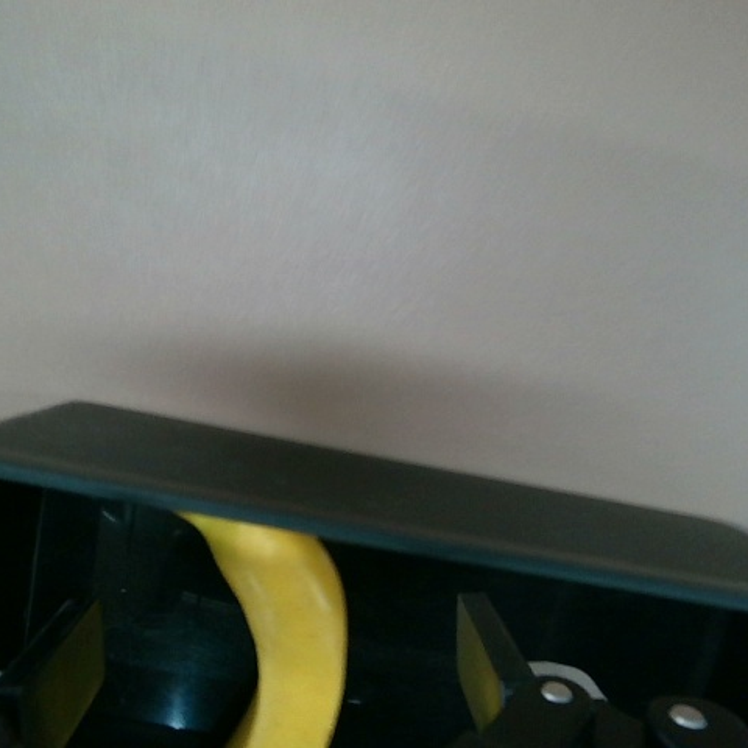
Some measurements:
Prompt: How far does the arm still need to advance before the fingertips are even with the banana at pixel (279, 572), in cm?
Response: 6.2

